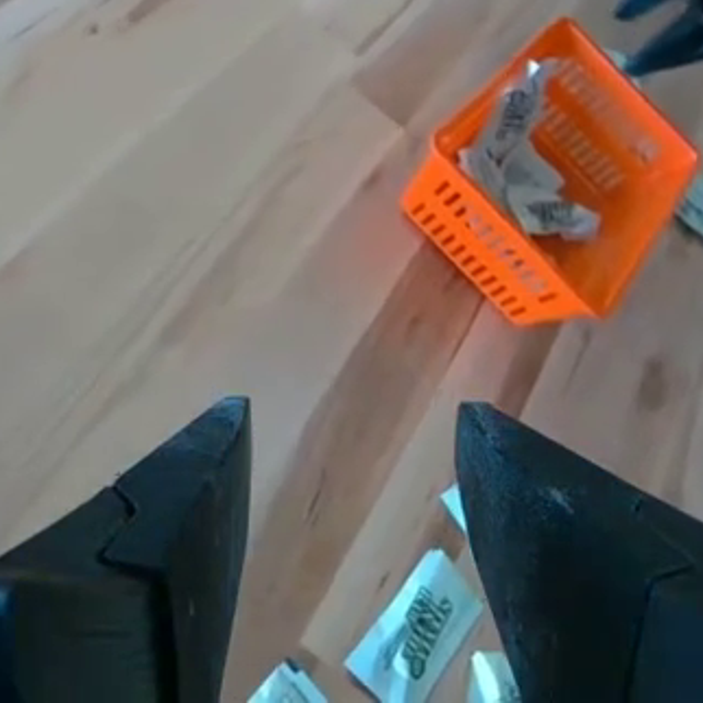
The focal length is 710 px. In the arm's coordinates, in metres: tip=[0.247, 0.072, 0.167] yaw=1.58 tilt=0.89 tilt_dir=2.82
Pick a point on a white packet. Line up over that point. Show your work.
White packet: at (413, 638)
Going straight down, the gripper lands at: (148, 579)
Gap right in the image ≈ 0.109 m
Gap up in the image ≈ -0.018 m
Image right, in the arm's axes = (cos(yaw), sin(yaw)) = (cos(1.58), sin(1.58)) = (-0.009, 1.000)
Image up, in the arm's axes = (-sin(yaw), cos(yaw)) = (-1.000, -0.009)
Move = gap right * image right + gap up * image up = 0.109 * (-0.009, 1.000) + (-0.018) * (-1.000, -0.009) = (0.017, 0.109) m
Target = tip + move = (0.247, 0.072) + (0.017, 0.109) = (0.264, 0.181) m
Length of the move = sqrt(0.017^2 + 0.109^2) = 0.110 m
Lined up to begin with (within 0.02 m)? 0.110 >= 0.02, so no
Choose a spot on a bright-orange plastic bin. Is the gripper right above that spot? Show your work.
Bright-orange plastic bin: at (608, 138)
Going straight down, the gripper lands at: (148, 579)
Gap right in the image ≈ 0.233 m
Gap up in the image ≈ 0.246 m
Image right, in the arm's axes = (cos(yaw), sin(yaw)) = (cos(1.58), sin(1.58)) = (-0.009, 1.000)
Image up, in the arm's axes = (-sin(yaw), cos(yaw)) = (-1.000, -0.009)
Move = gap right * image right + gap up * image up = 0.233 * (-0.009, 1.000) + 0.246 * (-1.000, -0.009) = (-0.248, 0.231) m
Target = tip + move = (0.247, 0.072) + (-0.248, 0.231) = (-0.001, 0.303) m
Length of the move = sqrt((-0.248)^2 + 0.231^2) = 0.339 m
Lined up (within 0.02 m)? 0.339 >= 0.02, so no
